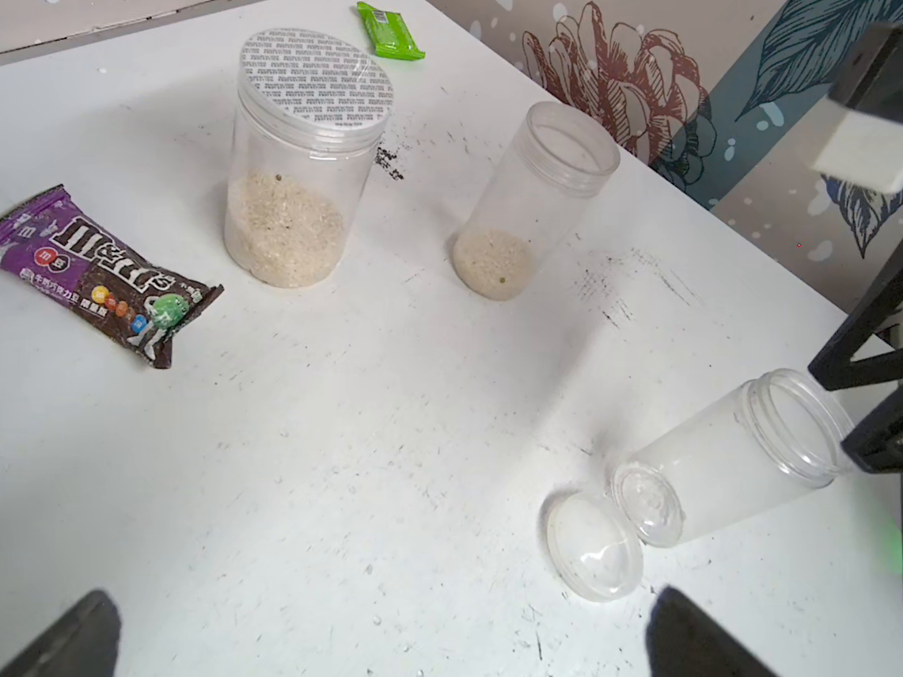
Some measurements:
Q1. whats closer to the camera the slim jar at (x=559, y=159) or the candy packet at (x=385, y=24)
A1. Pretty sure it's the slim jar.

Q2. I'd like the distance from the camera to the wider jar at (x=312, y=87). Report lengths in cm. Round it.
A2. 27 centimeters.

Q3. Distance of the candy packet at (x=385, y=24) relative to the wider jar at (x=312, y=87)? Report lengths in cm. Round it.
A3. I get 35 centimeters.

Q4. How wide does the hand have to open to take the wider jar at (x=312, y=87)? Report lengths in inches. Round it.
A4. Something like 3 inches.

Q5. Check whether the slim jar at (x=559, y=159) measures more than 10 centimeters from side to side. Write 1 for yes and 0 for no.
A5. 0

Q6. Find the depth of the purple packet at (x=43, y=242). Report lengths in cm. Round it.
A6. 30 centimeters.

